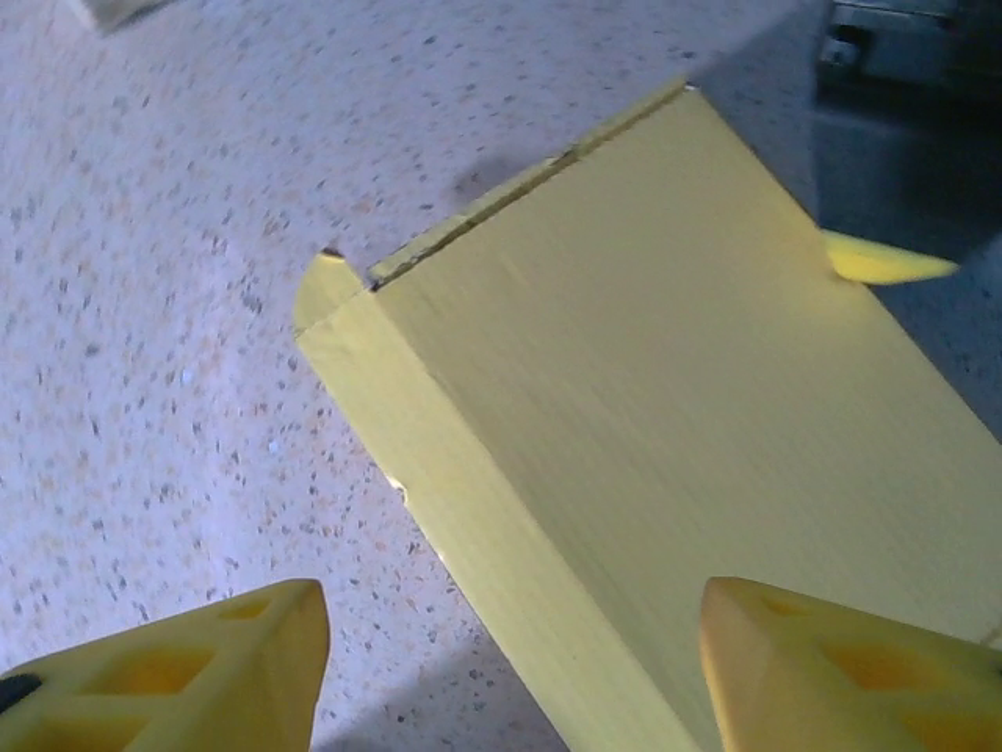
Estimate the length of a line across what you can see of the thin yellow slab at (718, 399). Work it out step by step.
Real span ≈ 15.9 cm
Edges: (454, 577), (872, 297)
Span in pixels = √((872 - 454)² + (577 - 297)²) = 503 px
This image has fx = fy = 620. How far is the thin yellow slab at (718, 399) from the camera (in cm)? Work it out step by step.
Depth = focal length · real span / span in pixels = 620 · 15.9 / 503 = 19.6 cm
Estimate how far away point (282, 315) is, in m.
0.22
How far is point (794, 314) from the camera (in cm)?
19.5
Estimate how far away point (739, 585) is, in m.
0.08
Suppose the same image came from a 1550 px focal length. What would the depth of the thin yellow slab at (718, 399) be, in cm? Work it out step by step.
Depth = focal length · real span / span in pixels = 1550 · 15.9 / 503 = 49.0 cm
